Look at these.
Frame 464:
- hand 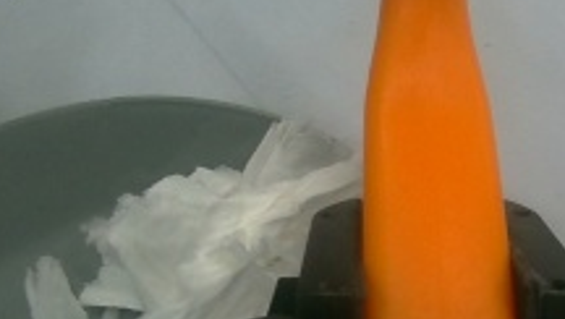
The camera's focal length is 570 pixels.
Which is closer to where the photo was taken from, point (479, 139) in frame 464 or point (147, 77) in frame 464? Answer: point (479, 139) in frame 464
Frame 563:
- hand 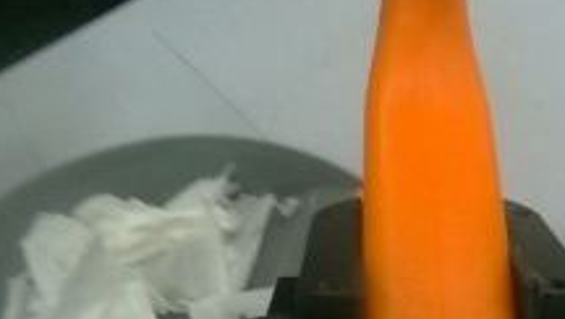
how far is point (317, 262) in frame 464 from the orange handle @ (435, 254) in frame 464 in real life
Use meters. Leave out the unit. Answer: 0.018
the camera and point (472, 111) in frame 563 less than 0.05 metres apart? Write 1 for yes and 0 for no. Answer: 0
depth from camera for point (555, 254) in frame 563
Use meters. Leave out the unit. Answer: 0.080
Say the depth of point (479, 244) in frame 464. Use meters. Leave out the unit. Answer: 0.083
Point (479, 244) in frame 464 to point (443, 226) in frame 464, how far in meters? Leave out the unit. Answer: 0.006
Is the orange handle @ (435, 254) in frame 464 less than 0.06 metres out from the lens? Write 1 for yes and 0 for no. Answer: 0
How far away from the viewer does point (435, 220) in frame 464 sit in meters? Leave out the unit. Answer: 0.086
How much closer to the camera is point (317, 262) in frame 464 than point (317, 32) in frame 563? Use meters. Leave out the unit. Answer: 0.223
